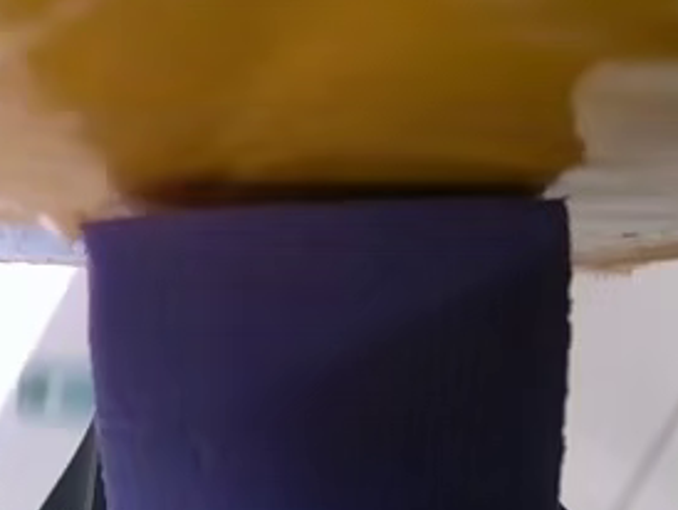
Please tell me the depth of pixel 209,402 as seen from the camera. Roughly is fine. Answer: 2 inches
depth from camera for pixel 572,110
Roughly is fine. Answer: 2 inches
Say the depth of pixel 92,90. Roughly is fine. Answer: 2 inches
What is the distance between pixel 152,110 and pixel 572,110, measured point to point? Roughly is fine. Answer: 1 inch
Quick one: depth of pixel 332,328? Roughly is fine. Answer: 2 inches
